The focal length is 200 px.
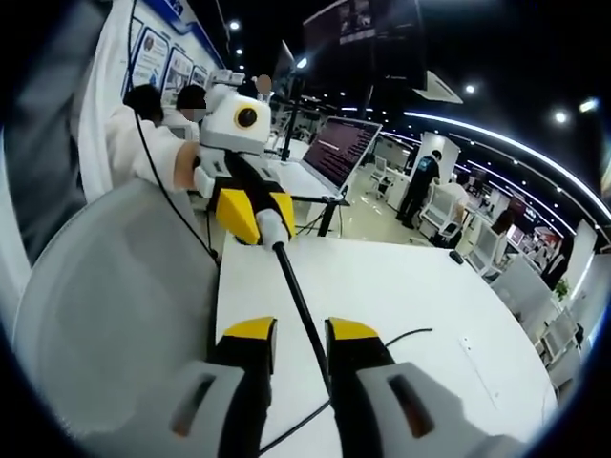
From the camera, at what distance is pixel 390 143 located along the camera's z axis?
4.940 meters

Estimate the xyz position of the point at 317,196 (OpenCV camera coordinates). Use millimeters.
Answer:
(33, -97, 553)

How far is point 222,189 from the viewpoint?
0.151 meters

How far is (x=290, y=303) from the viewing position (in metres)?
0.392

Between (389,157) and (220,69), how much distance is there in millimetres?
4861

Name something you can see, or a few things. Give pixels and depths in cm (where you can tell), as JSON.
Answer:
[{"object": "cable", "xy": [297, 295]}, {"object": "gland", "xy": [269, 230], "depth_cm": 14.3}]

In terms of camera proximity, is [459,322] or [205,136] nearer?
[205,136]

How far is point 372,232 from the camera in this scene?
8.861ft

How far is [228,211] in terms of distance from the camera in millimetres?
147

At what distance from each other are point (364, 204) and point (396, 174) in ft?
3.675

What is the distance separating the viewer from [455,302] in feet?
1.709

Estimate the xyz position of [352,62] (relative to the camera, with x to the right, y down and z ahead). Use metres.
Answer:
(0.148, -0.528, 0.452)

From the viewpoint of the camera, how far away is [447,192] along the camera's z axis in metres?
2.063

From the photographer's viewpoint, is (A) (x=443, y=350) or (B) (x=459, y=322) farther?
(B) (x=459, y=322)

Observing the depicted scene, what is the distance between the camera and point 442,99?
7.711ft

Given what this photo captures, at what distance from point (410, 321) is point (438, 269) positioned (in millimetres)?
407

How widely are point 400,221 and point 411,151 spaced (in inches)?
107.18

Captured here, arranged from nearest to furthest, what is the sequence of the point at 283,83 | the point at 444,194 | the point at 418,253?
the point at 418,253 < the point at 283,83 < the point at 444,194
